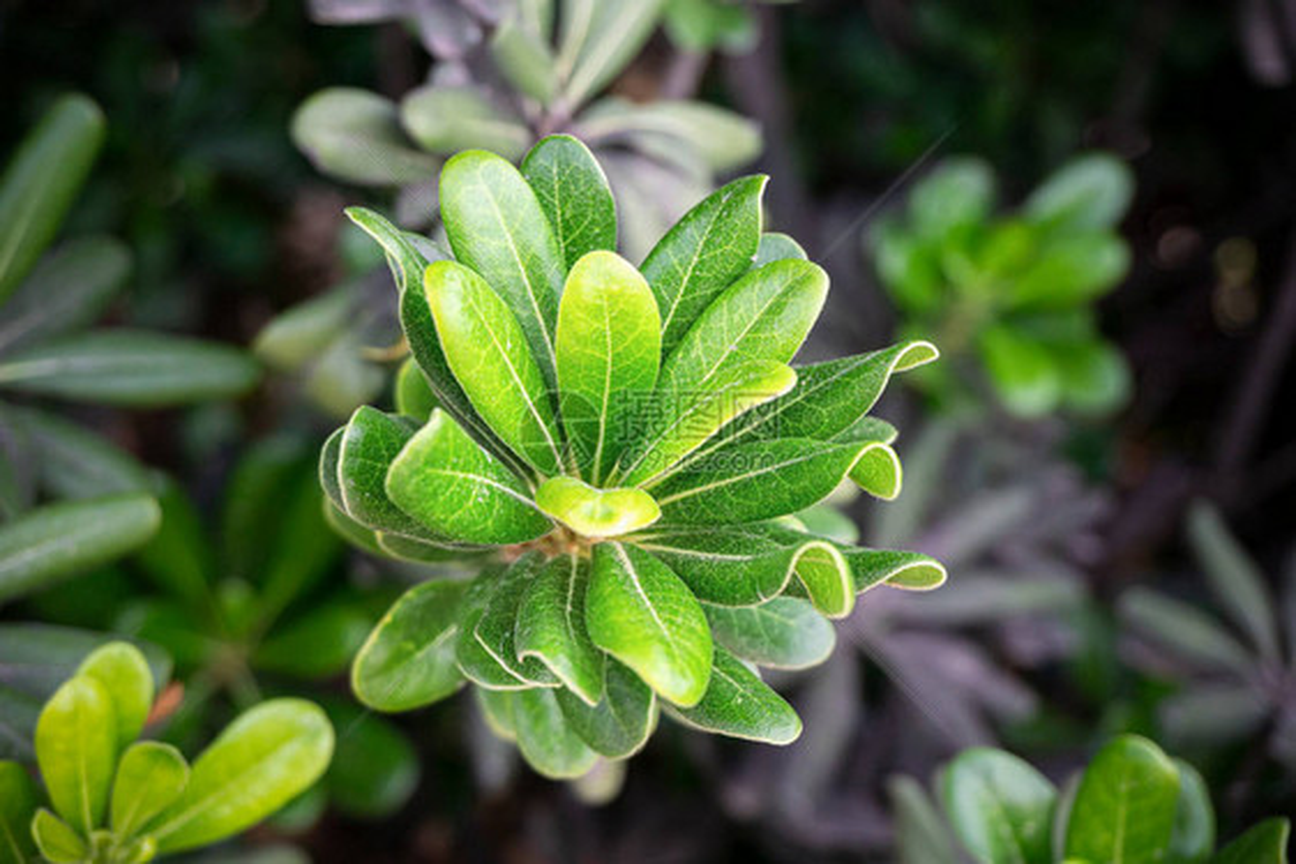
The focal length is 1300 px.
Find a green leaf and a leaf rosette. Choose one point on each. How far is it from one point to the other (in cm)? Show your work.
Green leaf: pixel (503, 247), depth: about 30.8 cm
Leaf rosette: pixel (607, 464), depth: about 32.6 cm
Offset in the image plane: about 5.7 cm
Depth offset = 32.6 - 30.8 = 1.8 cm
Straight-line distance = sqrt(offset in the image plane^2 + depth offset^2) = sqrt(5.7^2 + 1.8^2) = 6.0 cm
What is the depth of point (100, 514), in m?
0.384
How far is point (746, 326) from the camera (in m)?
0.302
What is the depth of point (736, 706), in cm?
29.7
